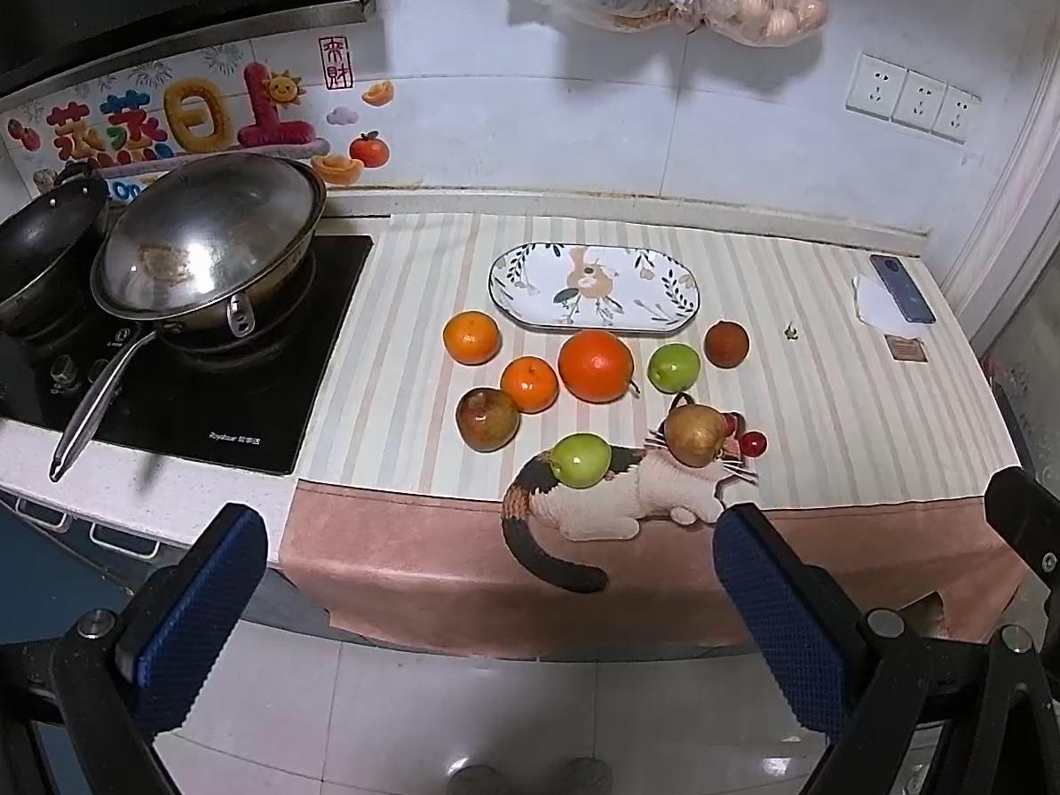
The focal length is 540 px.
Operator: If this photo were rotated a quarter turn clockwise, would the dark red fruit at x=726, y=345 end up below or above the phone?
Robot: above
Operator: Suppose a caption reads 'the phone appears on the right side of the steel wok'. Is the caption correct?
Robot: yes
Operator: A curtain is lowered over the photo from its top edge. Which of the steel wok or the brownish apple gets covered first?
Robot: the steel wok
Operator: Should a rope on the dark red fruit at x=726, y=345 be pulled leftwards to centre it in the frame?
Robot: yes
